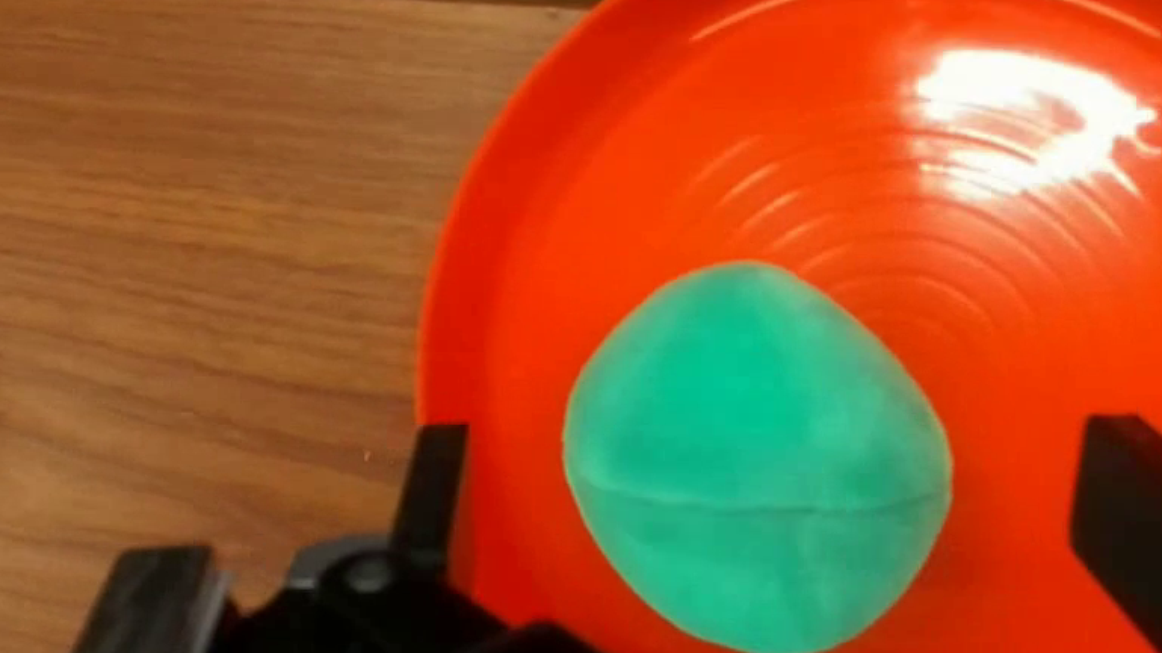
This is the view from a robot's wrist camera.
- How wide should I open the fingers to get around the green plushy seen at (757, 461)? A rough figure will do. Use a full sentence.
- Measured across, the green plushy seen at (757, 461) comes to 7 centimeters.
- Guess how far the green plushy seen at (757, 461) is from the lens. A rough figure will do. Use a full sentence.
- In this image, the depth of the green plushy seen at (757, 461) is roughly 17 centimeters.
